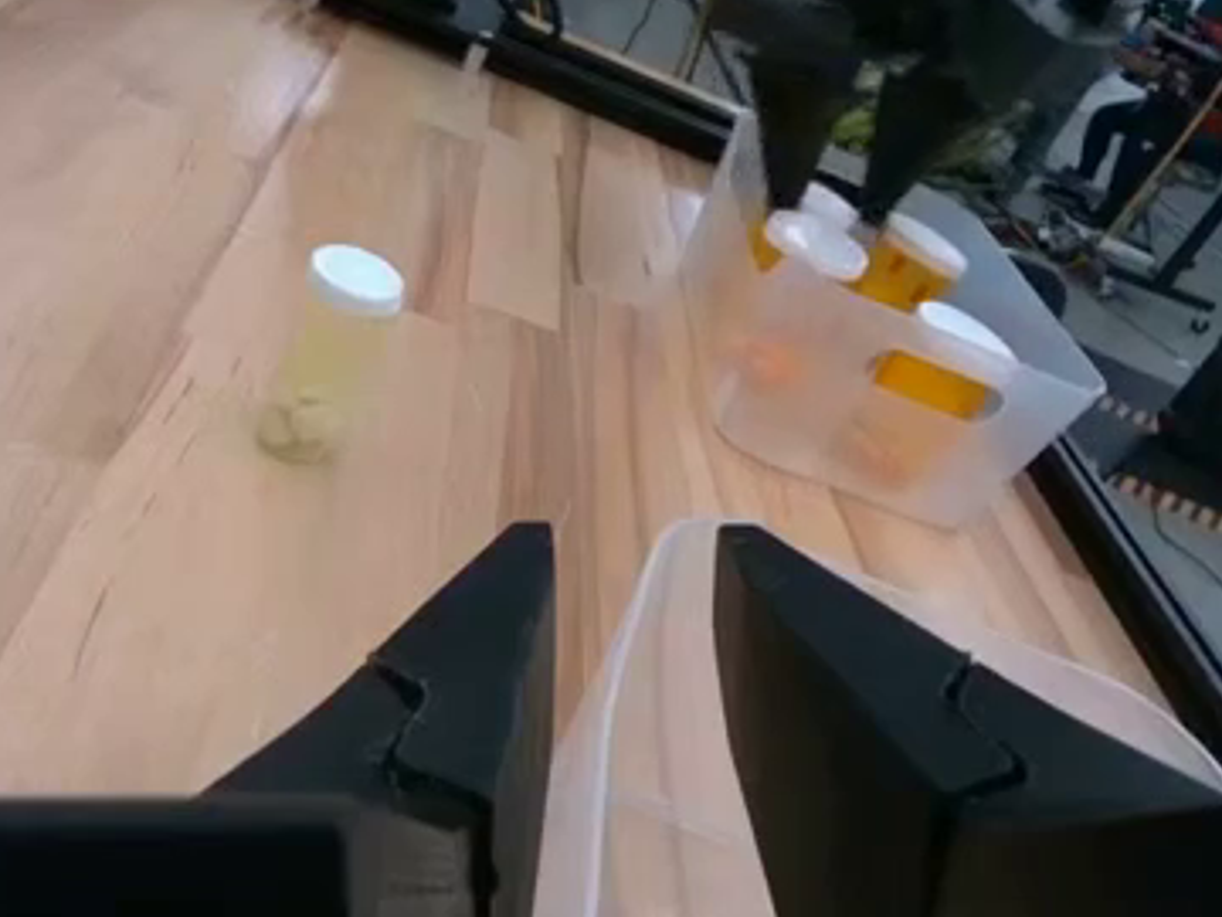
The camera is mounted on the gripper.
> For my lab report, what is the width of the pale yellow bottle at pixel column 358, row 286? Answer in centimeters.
Close to 2.5 centimeters.
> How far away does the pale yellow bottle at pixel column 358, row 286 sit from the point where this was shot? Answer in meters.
I'd say 0.301 meters.
